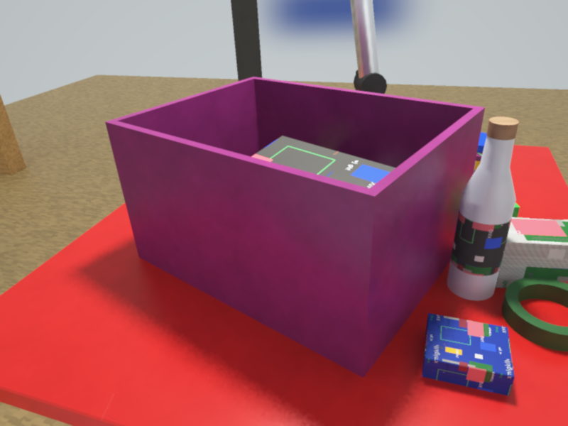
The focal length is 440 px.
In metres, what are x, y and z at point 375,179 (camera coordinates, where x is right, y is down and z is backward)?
(0.109, -0.040, -0.525)

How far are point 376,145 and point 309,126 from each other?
0.126m

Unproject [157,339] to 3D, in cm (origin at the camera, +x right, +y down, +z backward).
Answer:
(-15.4, 15.4, -54.0)

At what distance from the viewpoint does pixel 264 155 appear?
0.598 meters

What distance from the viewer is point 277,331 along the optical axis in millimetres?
542

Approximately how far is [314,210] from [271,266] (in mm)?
108

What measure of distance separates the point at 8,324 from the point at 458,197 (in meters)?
0.614

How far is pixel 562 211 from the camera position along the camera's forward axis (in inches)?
30.05

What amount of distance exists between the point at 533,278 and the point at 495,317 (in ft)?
0.257

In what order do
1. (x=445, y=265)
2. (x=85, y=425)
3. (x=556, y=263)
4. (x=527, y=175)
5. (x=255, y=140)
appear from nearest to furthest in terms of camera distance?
(x=85, y=425)
(x=556, y=263)
(x=445, y=265)
(x=255, y=140)
(x=527, y=175)

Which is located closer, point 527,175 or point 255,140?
point 255,140

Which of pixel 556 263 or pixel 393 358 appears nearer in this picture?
pixel 393 358

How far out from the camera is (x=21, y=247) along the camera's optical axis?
7.447 ft

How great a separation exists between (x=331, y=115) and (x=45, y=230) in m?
2.206

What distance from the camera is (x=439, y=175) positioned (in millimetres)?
496

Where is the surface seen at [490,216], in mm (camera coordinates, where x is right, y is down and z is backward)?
(240, 4, -514)

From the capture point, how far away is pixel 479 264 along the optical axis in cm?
54.8

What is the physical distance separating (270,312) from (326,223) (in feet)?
0.561

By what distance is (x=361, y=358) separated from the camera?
0.465 m

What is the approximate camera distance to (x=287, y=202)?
0.437 meters

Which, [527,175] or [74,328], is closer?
[74,328]

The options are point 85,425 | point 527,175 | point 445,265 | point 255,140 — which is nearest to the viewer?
point 85,425

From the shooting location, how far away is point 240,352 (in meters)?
0.516
